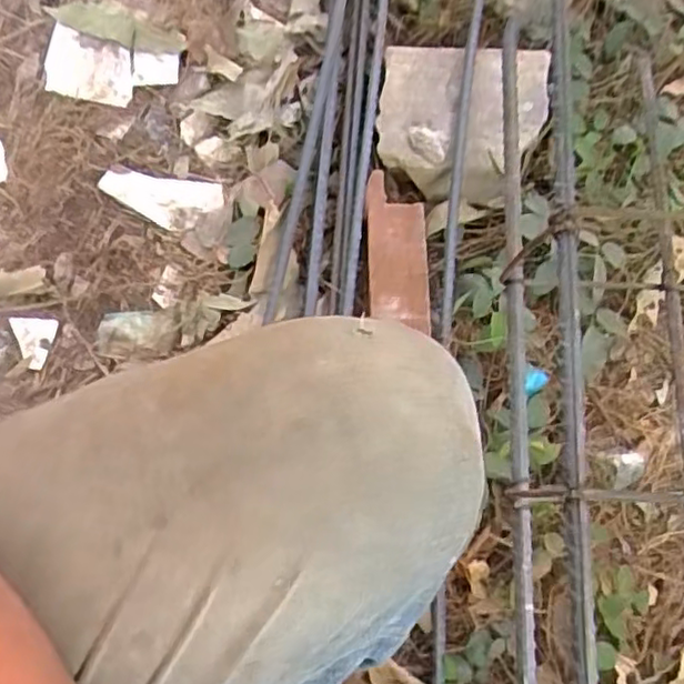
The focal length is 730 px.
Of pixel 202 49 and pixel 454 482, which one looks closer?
pixel 454 482

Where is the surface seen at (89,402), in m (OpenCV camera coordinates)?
(-0.098, 0.023, 0.283)

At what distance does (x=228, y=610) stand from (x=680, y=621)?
52.5 cm

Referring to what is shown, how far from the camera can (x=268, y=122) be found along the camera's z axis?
73.3 cm

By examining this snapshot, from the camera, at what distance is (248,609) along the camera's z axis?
244mm

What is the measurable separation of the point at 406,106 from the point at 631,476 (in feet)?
1.347

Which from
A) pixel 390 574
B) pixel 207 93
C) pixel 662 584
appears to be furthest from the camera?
pixel 207 93

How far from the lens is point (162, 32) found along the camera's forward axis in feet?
2.524

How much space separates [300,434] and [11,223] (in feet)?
1.845

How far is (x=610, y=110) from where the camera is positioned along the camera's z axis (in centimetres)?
74.4

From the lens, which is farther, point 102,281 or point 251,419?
point 102,281

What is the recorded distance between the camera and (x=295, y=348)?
0.831 ft

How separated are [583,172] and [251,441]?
545 mm

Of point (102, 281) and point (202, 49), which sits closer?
point (102, 281)

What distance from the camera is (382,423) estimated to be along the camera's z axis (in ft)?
0.790

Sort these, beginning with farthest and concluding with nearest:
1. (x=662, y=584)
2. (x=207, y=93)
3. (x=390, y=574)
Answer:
1. (x=207, y=93)
2. (x=662, y=584)
3. (x=390, y=574)

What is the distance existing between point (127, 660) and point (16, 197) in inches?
21.91

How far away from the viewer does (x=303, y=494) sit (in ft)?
0.780

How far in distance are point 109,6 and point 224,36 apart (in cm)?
12.2

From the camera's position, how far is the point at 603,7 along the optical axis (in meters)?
0.780

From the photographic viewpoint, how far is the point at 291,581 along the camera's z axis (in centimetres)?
23.7

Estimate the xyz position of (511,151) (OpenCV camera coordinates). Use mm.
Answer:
(117, -132, 504)

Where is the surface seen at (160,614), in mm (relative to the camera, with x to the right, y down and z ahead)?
(-62, 93, 249)
